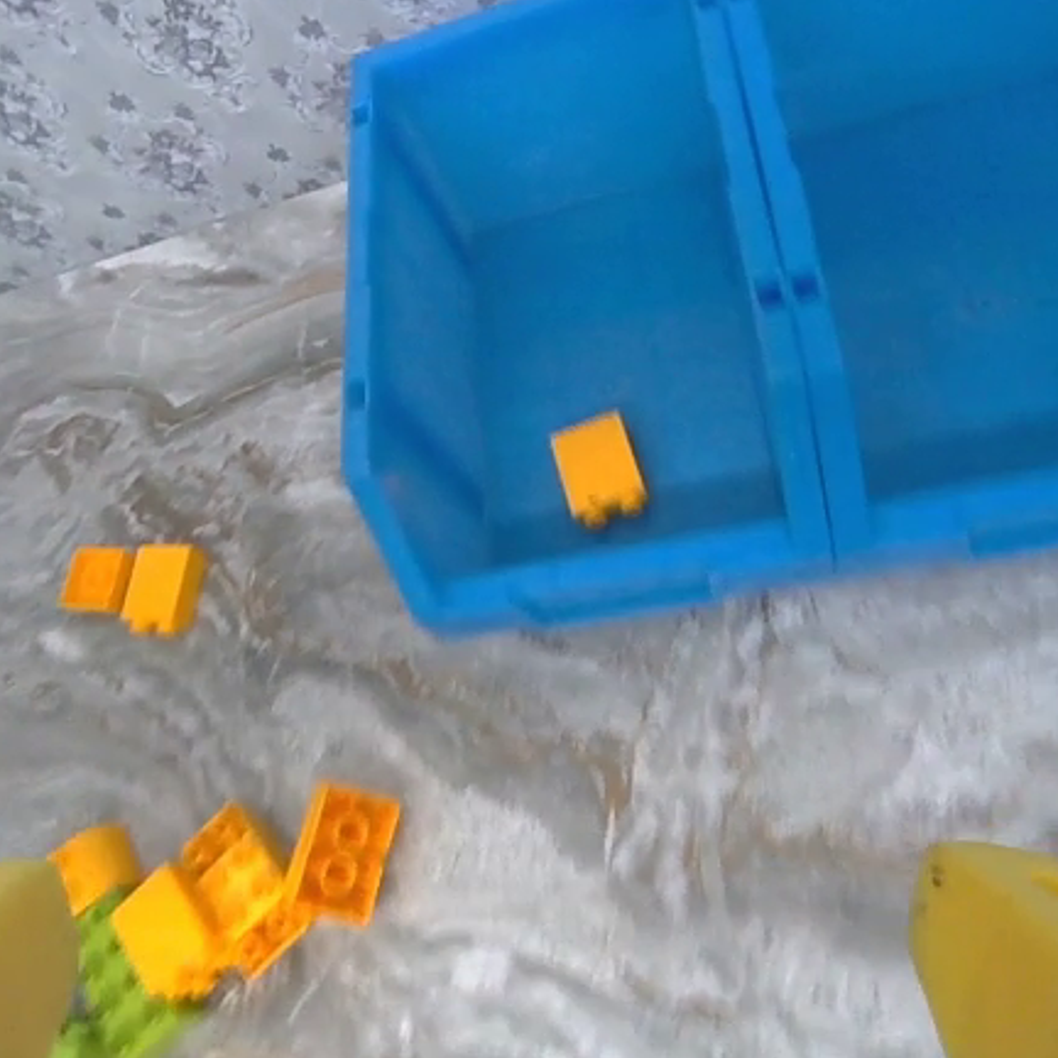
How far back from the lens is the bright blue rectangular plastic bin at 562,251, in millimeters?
Estimated at 467 mm.
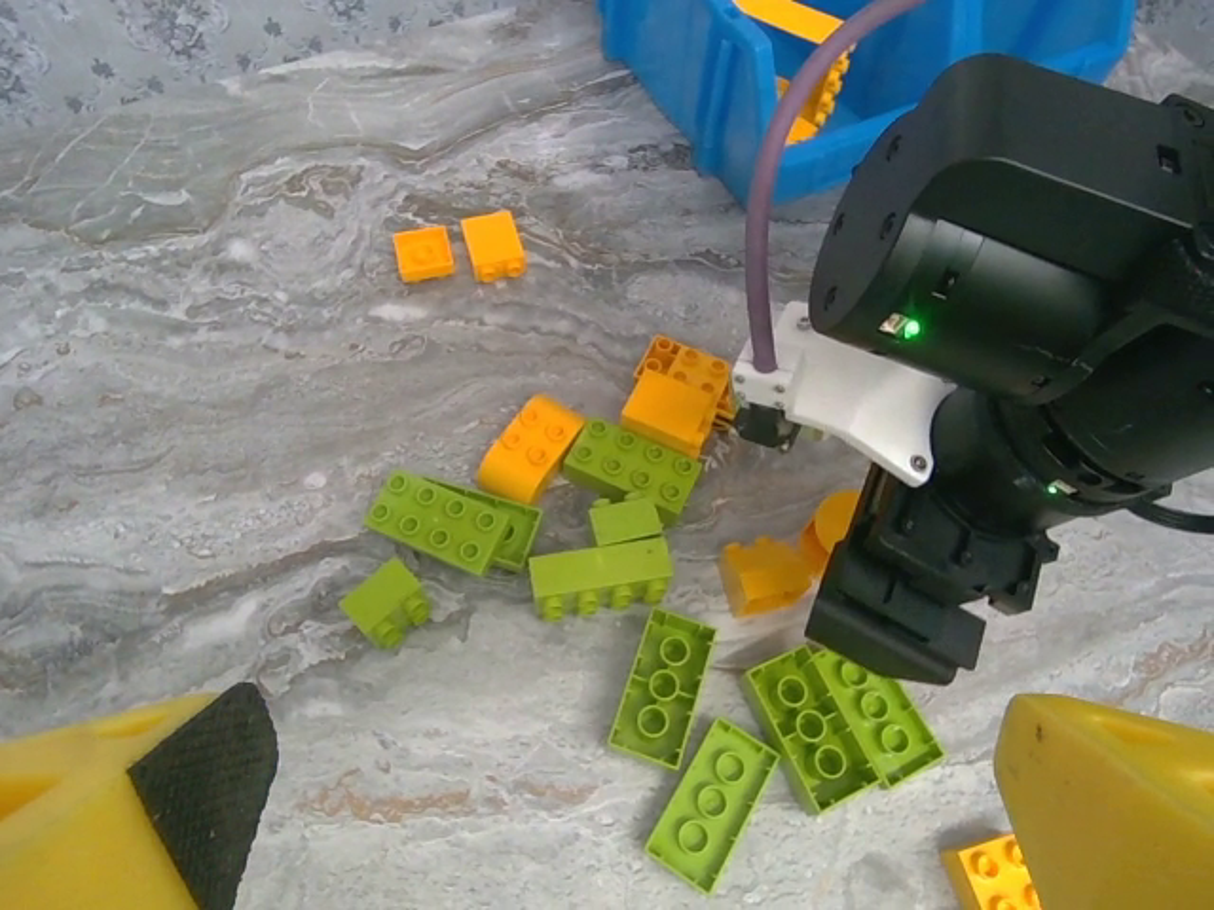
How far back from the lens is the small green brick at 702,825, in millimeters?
Estimated at 305 mm.
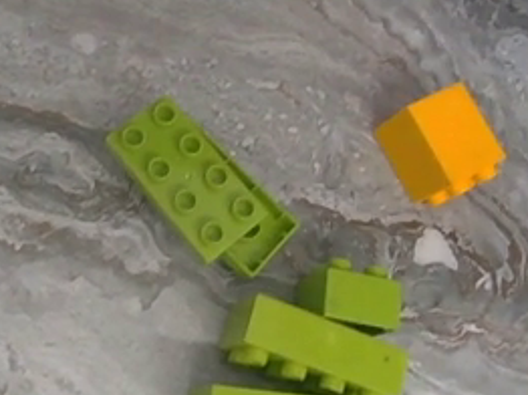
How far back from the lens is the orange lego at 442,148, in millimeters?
Estimated at 331 mm.
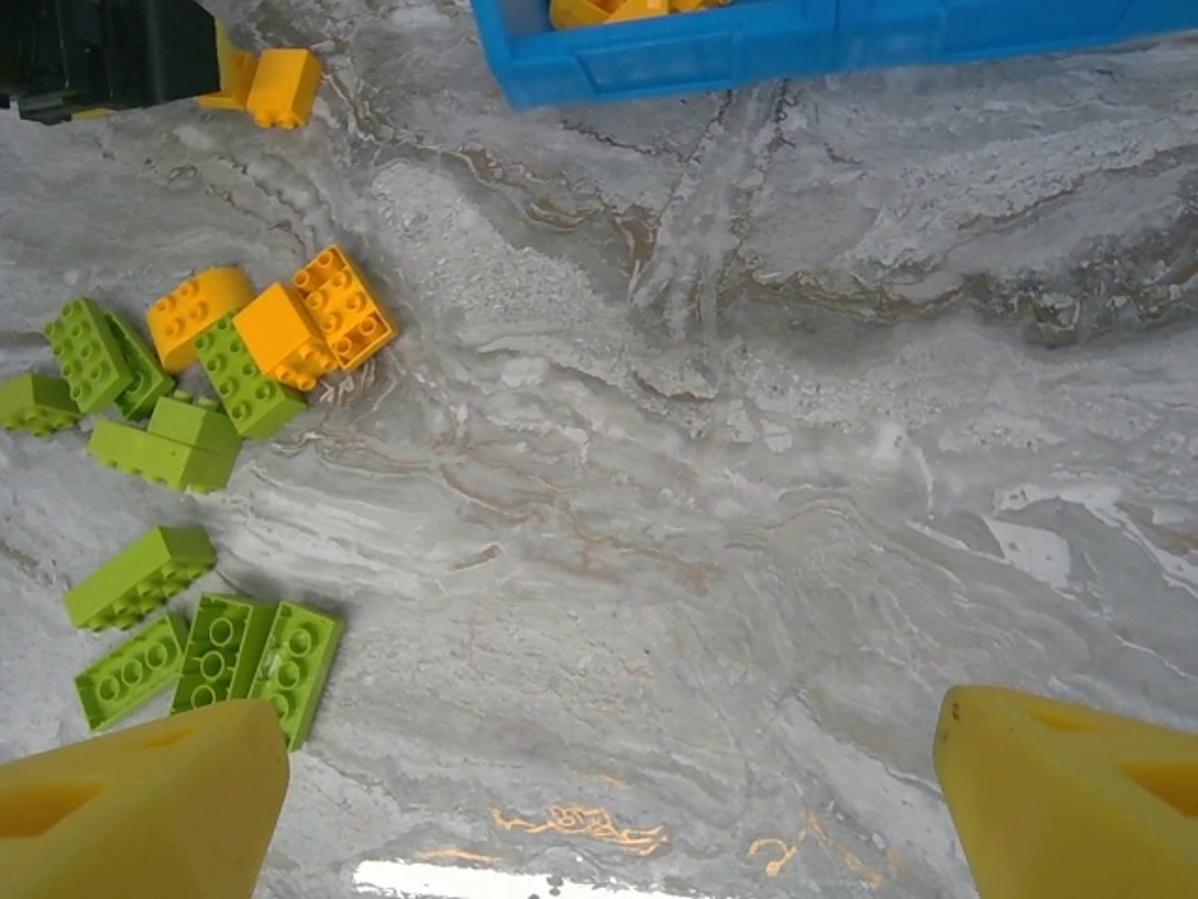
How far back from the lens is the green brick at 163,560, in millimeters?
Estimated at 351 mm.
